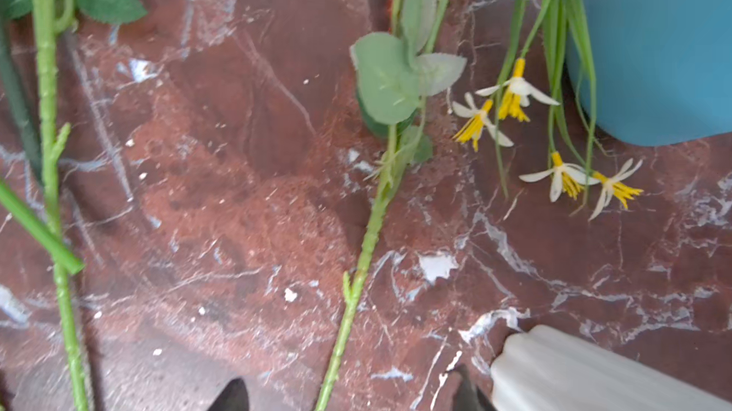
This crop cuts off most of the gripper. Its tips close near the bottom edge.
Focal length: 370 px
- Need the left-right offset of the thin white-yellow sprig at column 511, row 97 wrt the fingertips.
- 2.9 in to the right
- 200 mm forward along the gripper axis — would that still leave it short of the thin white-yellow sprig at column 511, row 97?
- no
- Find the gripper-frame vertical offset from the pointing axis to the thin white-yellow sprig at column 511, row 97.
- 1.8 in up
